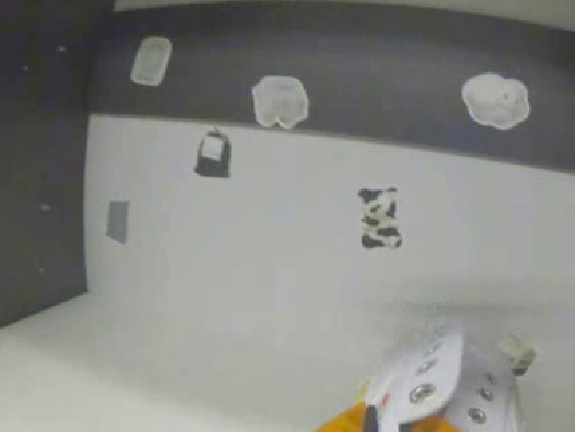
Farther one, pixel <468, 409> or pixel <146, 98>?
Pixel <146, 98> is further away.
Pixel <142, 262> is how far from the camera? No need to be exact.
About 20cm from the camera.
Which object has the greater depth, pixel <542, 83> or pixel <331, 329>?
Pixel <331, 329>, by depth.
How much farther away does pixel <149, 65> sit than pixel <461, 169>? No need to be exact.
Close to 4cm.
